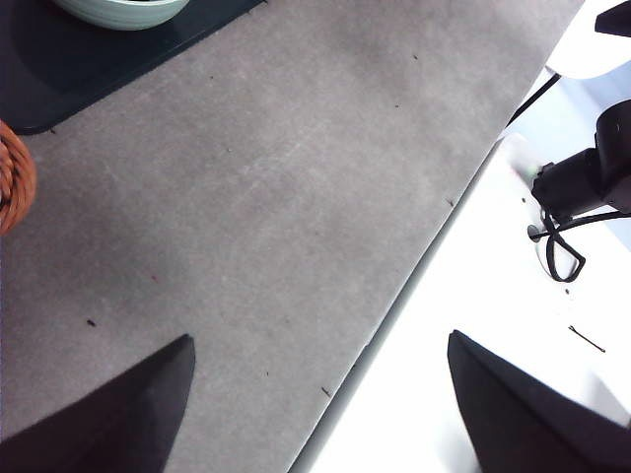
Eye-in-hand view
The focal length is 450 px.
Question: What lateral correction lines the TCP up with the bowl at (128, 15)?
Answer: left by 122 mm

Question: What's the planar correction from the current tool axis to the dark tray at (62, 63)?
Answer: left by 169 mm; up by 75 mm

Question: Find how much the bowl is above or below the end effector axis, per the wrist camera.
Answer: up by 103 mm

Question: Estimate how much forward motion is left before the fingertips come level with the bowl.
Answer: about 206 mm

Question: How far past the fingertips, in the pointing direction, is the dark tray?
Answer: about 207 mm

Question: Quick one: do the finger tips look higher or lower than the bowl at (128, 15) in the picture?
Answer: lower

